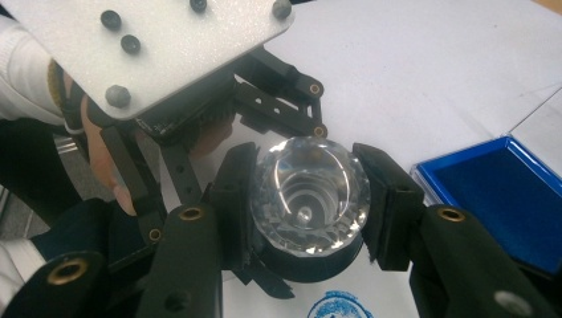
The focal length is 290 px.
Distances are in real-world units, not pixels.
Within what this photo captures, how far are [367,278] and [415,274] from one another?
0.12 metres

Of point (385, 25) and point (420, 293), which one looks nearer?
point (420, 293)

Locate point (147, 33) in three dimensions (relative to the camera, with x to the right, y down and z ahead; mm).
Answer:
(-37, -35, 80)

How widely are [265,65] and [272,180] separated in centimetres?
7.9

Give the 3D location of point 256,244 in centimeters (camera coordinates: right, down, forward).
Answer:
(-0.8, 2.8, 9.3)

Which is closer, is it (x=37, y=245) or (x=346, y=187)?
(x=346, y=187)

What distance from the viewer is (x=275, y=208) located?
8.3 cm

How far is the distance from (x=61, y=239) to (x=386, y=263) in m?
0.29

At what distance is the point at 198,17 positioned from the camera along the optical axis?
8.3cm

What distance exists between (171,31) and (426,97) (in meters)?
0.27

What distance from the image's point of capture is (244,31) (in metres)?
0.09

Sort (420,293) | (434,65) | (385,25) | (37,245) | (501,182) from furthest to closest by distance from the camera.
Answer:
(385,25) → (434,65) → (37,245) → (501,182) → (420,293)

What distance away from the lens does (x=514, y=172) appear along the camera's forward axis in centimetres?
20.8

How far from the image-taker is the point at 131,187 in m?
0.12

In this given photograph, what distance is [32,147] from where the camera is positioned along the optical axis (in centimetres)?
33.6

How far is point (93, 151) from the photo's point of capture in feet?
0.46

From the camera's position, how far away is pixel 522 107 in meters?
0.26

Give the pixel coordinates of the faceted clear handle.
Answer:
(312, 195)
